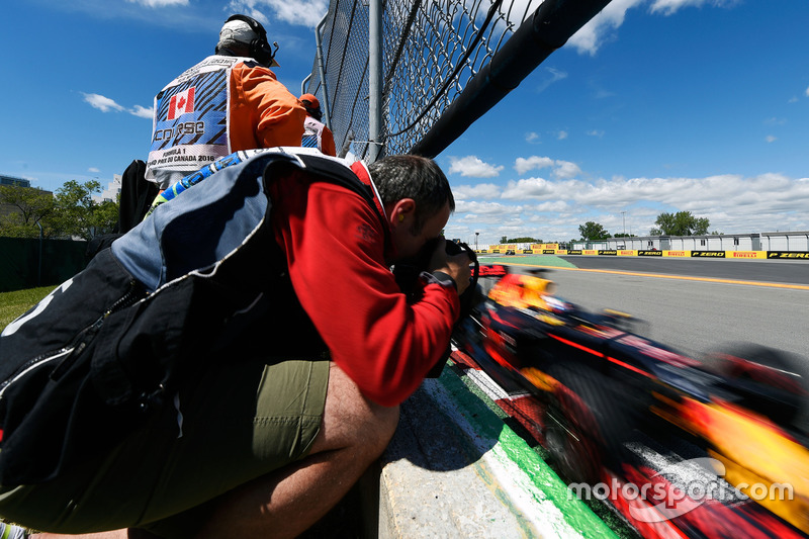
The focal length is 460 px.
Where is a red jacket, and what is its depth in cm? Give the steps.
Position in the image: (359, 289)
Opposite edges: (286, 178), (418, 386)
Apparent size = √((418 - 286)² + (386 - 178)²) = 246 px
Physical size ≈ 42.5 cm
Distance from the camera = focal length × physical size / apparent size = 460 × 42.5 / 246 = 79.5 cm
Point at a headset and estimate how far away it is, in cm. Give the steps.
Position in the image: (259, 42)
Opposite edges: (241, 15), (273, 65)
Apparent size = √((273 - 241)² + (65 - 15)²) = 59 px
Physical size ≈ 21.4 cm
Distance from the camera = focal length × physical size / apparent size = 460 × 21.4 / 59 = 166.8 cm
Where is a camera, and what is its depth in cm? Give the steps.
Position in the image: (422, 265)
Opposite edges: (433, 239), (440, 374)
Apparent size = √((440 - 433)² + (374 - 239)²) = 135 px
Physical size ≈ 31.2 cm
Distance from the camera = focal length × physical size / apparent size = 460 × 31.2 / 135 = 106.3 cm
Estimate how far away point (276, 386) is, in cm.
84.7
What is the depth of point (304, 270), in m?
0.789
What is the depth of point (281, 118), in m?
1.416
